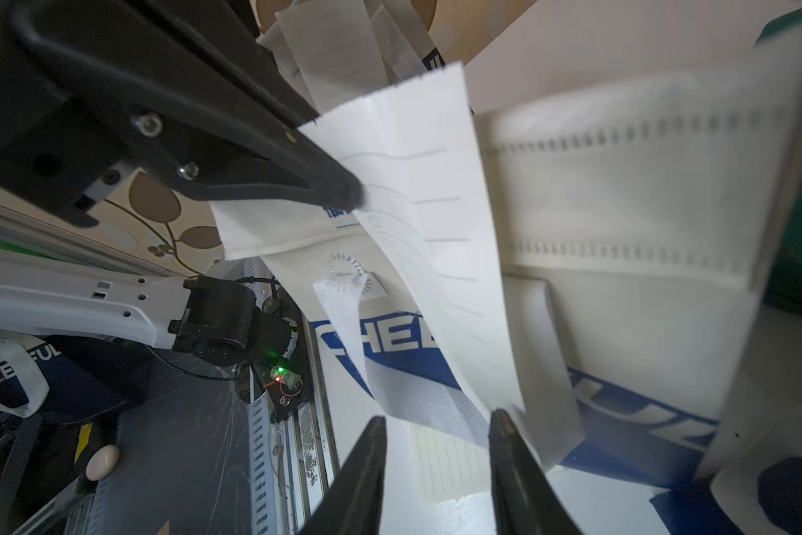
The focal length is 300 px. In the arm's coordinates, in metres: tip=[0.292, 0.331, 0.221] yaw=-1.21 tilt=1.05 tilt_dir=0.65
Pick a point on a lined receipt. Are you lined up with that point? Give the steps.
Lined receipt: at (398, 136)
Going straight down, the gripper lands at: (539, 440)
Gap right in the picture ≈ 0.019 m, after correcting for the viewing angle (in raw pixels, the point is left of the landing spot)
Gap up in the picture ≈ 0.055 m
Picture right, in the arm's axes = (cos(yaw), sin(yaw)) = (cos(-1.21), sin(-1.21)) = (0.353, -0.936)
Picture up, in the arm's axes = (-sin(yaw), cos(yaw)) = (0.936, 0.353)
Move = gap right × picture right + gap up × picture up = 0.019 × (0.353, -0.936) + 0.055 × (0.936, 0.353) = (0.058, 0.002) m
Target = tip + move = (0.292, 0.331) + (0.058, 0.002) = (0.350, 0.333) m
Distance to move = √(0.058² + 0.002²) = 0.058 m
Lined up (within 0.02 m)? 0.058 ≥ 0.02, so no
